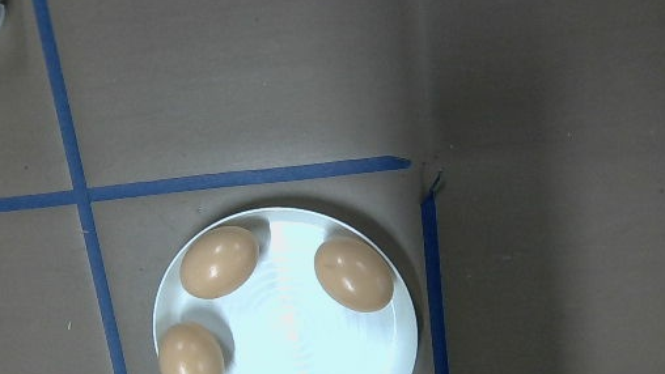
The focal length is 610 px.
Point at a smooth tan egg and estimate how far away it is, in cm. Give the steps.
Pixel: (191, 364)
Opposite edges: (160, 363), (224, 363)
Apparent size = 224 - 160 = 64 px
Actual size: about 4.2 cm
Distance = focal length * actual size / apparent size = 610 * 4.2 / 64 = 40.0 cm
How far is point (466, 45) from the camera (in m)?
0.380
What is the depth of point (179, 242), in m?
0.422
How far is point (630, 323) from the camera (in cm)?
41.5
